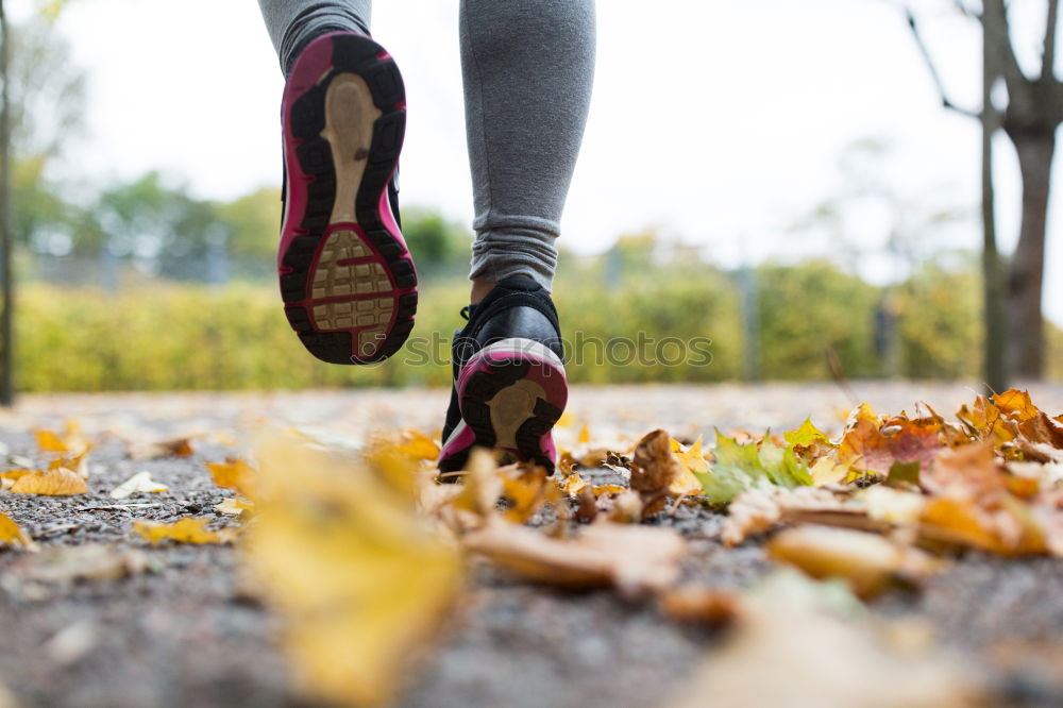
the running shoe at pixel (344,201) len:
8.4 in
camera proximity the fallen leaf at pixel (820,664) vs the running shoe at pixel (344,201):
The fallen leaf
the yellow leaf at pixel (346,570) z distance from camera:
16.4 in
